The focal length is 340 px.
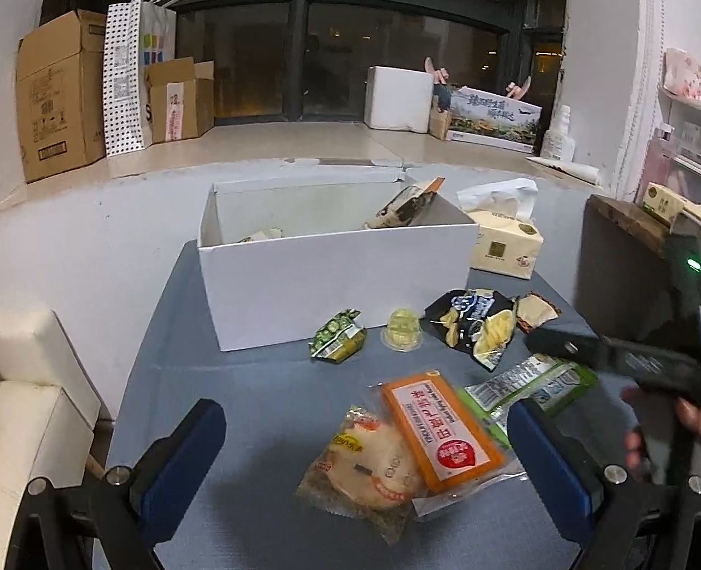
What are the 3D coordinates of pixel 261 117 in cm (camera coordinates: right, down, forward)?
(-27.8, -51.8, 94.8)

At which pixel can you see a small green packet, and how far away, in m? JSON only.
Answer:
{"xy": [338, 342], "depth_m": 0.322}

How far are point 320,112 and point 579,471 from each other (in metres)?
1.116

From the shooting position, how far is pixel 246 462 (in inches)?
9.23

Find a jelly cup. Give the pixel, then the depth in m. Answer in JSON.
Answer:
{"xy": [403, 331], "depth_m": 0.353}

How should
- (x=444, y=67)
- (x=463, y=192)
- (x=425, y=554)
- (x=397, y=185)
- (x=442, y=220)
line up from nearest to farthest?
1. (x=425, y=554)
2. (x=442, y=220)
3. (x=463, y=192)
4. (x=397, y=185)
5. (x=444, y=67)

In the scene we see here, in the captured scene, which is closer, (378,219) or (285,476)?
(285,476)

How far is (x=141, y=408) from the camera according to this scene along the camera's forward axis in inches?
10.33

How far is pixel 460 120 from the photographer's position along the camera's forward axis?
0.804m

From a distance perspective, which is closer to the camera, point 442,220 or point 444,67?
point 442,220

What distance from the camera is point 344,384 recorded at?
0.311 meters

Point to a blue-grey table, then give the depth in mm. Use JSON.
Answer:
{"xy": [264, 557], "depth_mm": 171}

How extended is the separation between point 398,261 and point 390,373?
111mm

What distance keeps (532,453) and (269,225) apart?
0.460m

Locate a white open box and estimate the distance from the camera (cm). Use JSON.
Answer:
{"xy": [331, 278], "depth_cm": 32.5}

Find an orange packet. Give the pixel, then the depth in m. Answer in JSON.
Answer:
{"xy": [440, 432], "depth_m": 0.225}

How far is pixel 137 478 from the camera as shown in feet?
0.204

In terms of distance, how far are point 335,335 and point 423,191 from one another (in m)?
0.206

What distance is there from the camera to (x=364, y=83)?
95.5cm

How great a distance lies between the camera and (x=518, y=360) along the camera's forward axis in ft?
1.128

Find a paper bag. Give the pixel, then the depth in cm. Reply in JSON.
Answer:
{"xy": [133, 78], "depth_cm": 56.6}

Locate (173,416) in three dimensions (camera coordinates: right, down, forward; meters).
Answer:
(-0.160, 0.115, 0.261)

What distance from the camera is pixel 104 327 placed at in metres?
0.612
